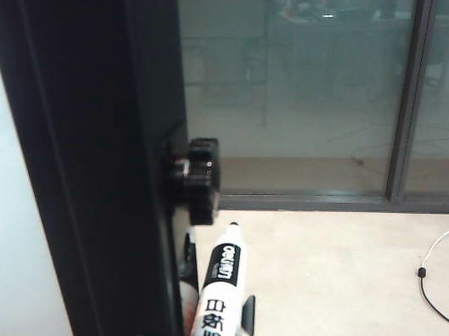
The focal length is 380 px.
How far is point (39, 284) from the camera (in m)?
0.115
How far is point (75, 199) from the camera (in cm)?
8.4
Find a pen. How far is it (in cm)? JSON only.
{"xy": [222, 271], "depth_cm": 13.6}
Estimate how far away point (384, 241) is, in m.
1.667
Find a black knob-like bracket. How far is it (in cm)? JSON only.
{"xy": [193, 175], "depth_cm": 9.0}
